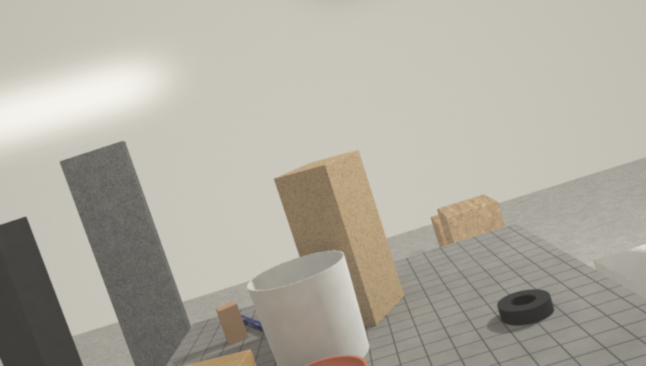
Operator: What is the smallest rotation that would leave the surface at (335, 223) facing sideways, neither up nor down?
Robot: 0°
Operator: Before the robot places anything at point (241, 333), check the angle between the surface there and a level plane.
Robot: 90°
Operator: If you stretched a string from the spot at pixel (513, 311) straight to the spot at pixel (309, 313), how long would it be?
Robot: 25 cm
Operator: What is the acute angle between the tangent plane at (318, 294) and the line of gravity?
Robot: 2°
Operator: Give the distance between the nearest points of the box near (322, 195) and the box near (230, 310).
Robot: 16 cm
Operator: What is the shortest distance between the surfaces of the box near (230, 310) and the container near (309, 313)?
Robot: 17 cm
